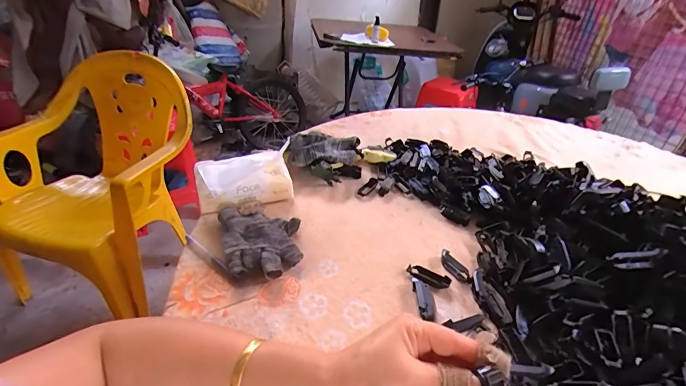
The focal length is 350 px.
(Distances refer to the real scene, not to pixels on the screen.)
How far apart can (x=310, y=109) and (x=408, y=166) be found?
2.169 meters

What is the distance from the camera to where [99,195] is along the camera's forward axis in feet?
3.632

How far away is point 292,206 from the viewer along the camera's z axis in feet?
1.828

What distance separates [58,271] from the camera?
1219 mm

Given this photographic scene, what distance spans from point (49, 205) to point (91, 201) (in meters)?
0.101

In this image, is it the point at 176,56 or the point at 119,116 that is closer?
the point at 119,116

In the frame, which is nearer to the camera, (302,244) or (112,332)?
(112,332)

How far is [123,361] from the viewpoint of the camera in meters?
0.276

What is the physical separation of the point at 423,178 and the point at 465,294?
244 millimetres

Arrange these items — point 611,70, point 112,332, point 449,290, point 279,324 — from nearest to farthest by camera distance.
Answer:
point 112,332 → point 279,324 → point 449,290 → point 611,70

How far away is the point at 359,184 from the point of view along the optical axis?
0.617 metres

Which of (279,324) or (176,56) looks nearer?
(279,324)

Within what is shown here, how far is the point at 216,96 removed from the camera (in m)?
1.931

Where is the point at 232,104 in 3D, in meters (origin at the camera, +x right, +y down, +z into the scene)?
(-0.649, -0.519, 2.079)

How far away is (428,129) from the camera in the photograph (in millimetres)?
849

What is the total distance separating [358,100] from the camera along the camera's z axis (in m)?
2.824

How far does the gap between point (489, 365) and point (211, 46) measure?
2380 millimetres

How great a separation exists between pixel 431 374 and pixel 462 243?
0.289 metres

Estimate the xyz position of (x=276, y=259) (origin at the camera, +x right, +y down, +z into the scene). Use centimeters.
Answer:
(-8.2, 8.2, 43.5)

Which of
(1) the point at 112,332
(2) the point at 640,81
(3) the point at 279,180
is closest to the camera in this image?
(1) the point at 112,332

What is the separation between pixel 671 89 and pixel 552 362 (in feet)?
7.565

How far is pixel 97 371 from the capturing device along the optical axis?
0.271 metres

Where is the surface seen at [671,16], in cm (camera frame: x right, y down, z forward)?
(171.2, -91.8, 184.7)
